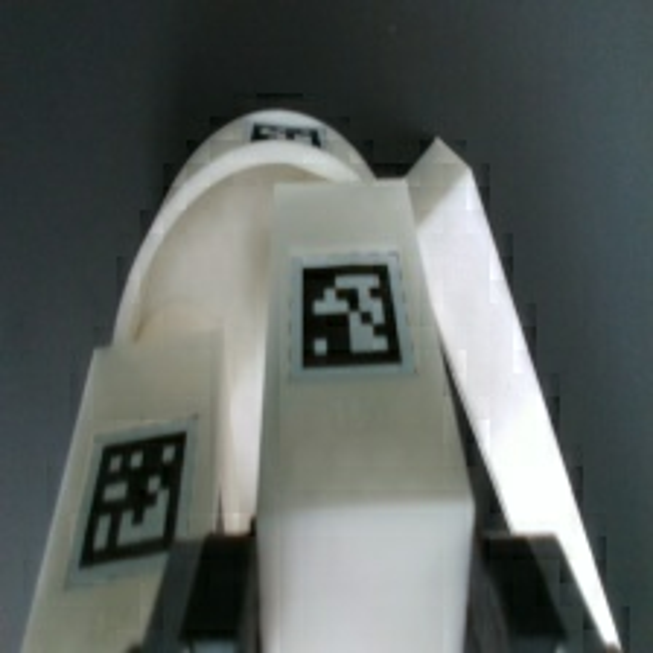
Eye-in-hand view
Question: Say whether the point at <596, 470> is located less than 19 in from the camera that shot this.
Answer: Yes.

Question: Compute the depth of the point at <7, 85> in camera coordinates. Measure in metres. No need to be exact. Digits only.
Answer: 0.14

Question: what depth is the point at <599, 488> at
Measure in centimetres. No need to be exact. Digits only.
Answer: 20

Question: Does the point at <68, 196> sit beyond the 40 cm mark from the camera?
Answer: No.

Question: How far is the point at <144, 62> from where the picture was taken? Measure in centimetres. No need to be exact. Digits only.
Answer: 14

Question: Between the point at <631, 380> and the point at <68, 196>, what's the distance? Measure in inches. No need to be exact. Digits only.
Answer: 8

